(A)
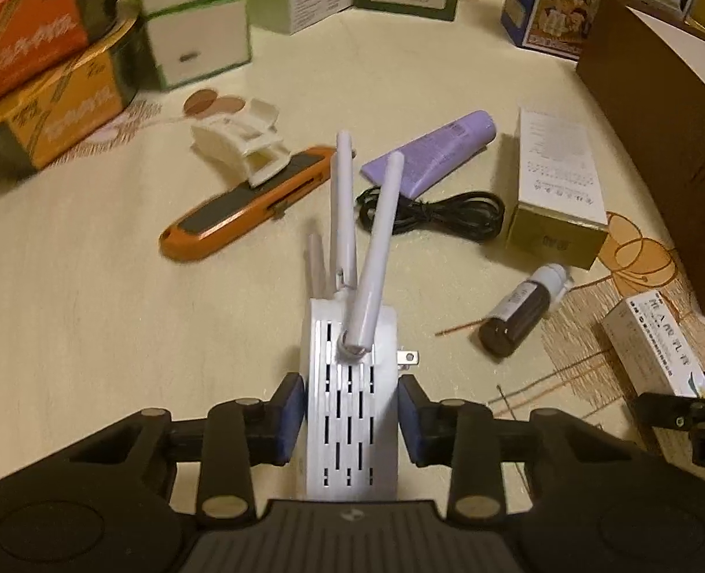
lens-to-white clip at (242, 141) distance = 26.1 centimetres
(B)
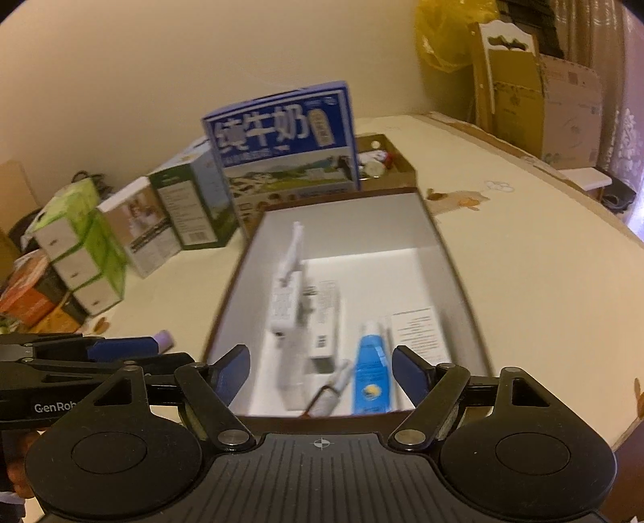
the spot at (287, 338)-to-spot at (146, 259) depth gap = 25.4 centimetres
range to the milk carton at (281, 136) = 41.7 centimetres
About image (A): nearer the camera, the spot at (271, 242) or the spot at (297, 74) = the spot at (271, 242)
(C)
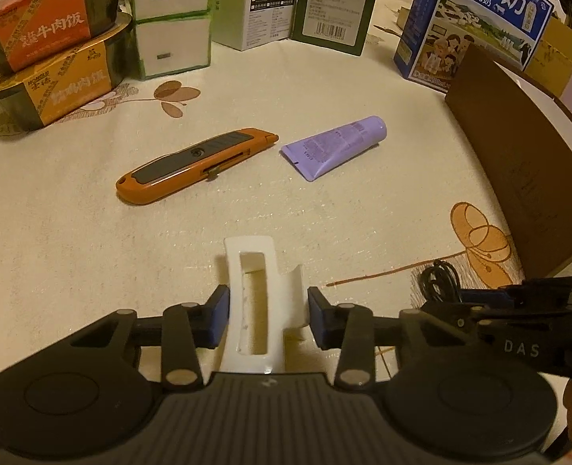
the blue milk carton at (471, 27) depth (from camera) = 31.9 centimetres
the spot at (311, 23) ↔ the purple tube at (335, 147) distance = 31.6 centimetres
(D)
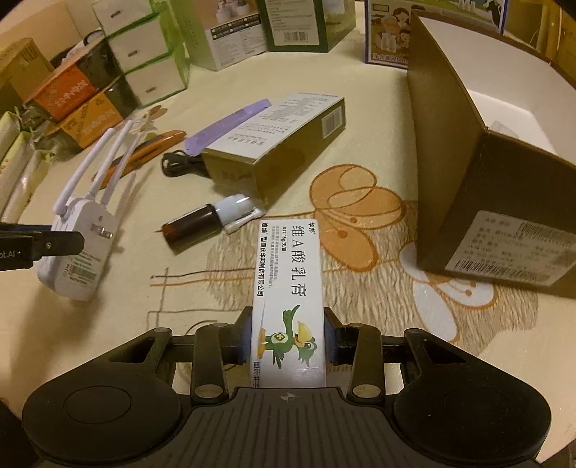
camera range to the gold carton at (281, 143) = 19.3 centimetres
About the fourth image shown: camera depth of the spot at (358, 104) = 29.4 centimetres
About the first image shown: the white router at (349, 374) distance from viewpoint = 14.2 centimetres
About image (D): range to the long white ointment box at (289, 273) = 13.9 centimetres
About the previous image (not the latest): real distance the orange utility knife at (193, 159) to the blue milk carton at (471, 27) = 47.3 centimetres
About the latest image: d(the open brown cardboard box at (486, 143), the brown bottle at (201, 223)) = 19.6 centimetres
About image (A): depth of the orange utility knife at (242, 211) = 26.0 centimetres
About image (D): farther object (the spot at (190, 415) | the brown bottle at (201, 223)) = the brown bottle at (201, 223)
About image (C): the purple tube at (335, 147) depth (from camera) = 26.4 centimetres
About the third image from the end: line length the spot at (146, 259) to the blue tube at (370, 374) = 55.0 centimetres
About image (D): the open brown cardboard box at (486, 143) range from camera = 7.8 centimetres
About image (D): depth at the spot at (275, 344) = 11.8 centimetres
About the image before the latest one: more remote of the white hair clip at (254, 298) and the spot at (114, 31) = the spot at (114, 31)
